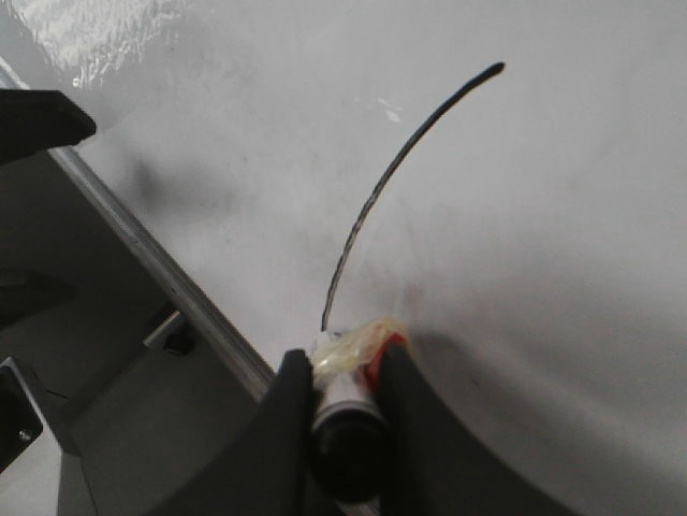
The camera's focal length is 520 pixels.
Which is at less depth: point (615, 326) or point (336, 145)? Point (615, 326).
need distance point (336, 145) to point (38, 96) Approx. 3.9 inches.
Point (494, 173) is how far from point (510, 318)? Approx. 1.8 inches.
